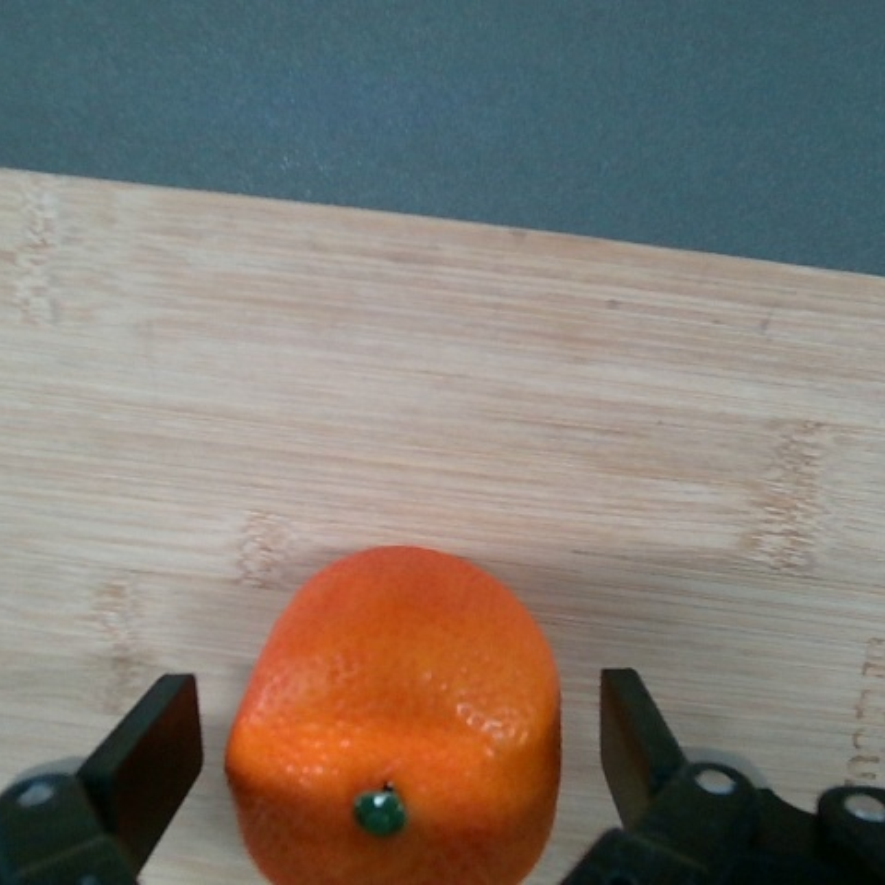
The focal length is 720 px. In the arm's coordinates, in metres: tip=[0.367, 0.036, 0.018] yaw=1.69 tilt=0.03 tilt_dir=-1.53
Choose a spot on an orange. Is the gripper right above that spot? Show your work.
Orange: at (395, 747)
Where the gripper would land: (403, 720)
Error right in the picture: about 0.003 m
Error up in the picture: about 0.016 m, ignoring height (the point only appears below the landing spot because of the viewpoint)
Picture right, in the arm's axes = (cos(yaw), sin(yaw)) = (cos(1.69), sin(1.69)) = (-0.119, 0.993)
Picture up, in the arm's axes = (-sin(yaw), cos(yaw)) = (-0.993, -0.119)
Move = error right * picture right + error up * picture up = 0.003 * (-0.119, 0.993) + 0.016 * (-0.993, -0.119) = (-0.016, 0.001) m
New position = tip + move = (0.367, 0.036) + (-0.016, 0.001) = (0.351, 0.037) m
Length of the move = sqrt((-0.016)^2 + 0.001^2) = 0.016 m
Lined up (within 0.02 m)? 0.016 < 0.02, so yes
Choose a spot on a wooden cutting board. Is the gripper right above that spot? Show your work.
Wooden cutting board: at (141, 404)
Where the gripper would land: (403, 720)
Error right in the picture: about -0.063 m
Error up in the picture: about 0.074 m
Picture right, in the arm's axes = (cos(yaw), sin(yaw)) = (cos(1.69), sin(1.69)) = (-0.119, 0.993)
Picture up, in the arm's axes = (-sin(yaw), cos(yaw)) = (-0.993, -0.119)
Move = error right * picture right + error up * picture up = -0.063 * (-0.119, 0.993) + 0.074 * (-0.993, -0.119) = (-0.066, -0.071) m
New position = tip + move = (0.367, 0.036) + (-0.066, -0.071) = (0.301, -0.035) m
Length of the move = sqrt((-0.066)^2 + (-0.071)^2) = 0.097 m
Lined up (within 0.02 m)? 0.097 >= 0.02, so no
